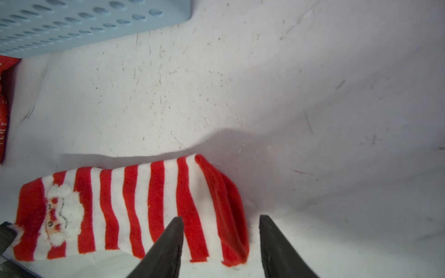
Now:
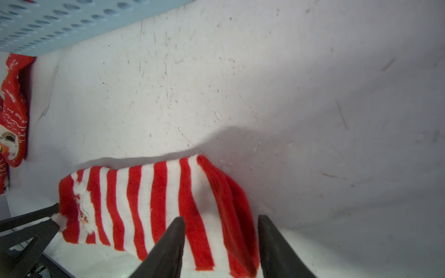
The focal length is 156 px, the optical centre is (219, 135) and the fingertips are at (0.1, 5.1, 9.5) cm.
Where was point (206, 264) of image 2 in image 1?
[201, 254]
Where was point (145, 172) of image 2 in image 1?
[142, 171]
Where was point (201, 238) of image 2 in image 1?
[196, 231]
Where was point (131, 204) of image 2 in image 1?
[127, 202]
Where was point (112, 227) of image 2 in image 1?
[105, 226]
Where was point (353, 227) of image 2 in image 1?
[318, 214]
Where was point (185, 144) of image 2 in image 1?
[177, 146]
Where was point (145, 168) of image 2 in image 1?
[141, 167]
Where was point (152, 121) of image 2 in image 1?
[145, 126]
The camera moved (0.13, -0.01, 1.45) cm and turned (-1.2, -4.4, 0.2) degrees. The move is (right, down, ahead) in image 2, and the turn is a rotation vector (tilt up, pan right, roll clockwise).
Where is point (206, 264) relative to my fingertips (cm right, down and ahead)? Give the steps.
Match in image 1: (201, 254)
Lens distortion: small
Without the rotation = (201, 254) rotated by (1.2, 4.4, -0.2) degrees = (214, 248)
Shift in y = 248 - 264 = -16 px
Pixels from centre = 248 - 135 = 113 px
Depth = (focal length × move down - pixels from centre × move ahead) / shift = (156 × (-0.01) - 113 × 1.45) / (-16) = (-1.56 - 163.85) / (-16) = -165.41 / (-16) = 10.3 cm
Right of the camera ≈ -0.9 cm
Down from the camera ≈ 7.9 cm
From the fingertips = (right, down, depth) - fingertips = (-0.9, 7.9, 10.3) - (0.1, 5.1, 9.5) = (-1.0, 2.8, 0.8) cm
Between the fingers? no
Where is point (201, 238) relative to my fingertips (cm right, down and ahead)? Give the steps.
Match in image 1: (196, 231)
Lens distortion: small, but non-square pixels can throw off triangulation
Depth ≈ 11.0 cm
Right of the camera ≈ -1.3 cm
Down from the camera ≈ 6.8 cm
From the fingertips = (right, down, depth) - fingertips = (-1.3, 6.8, 11.0) - (0.1, 5.1, 9.5) = (-1.4, 1.7, 1.5) cm
Between the fingers? no
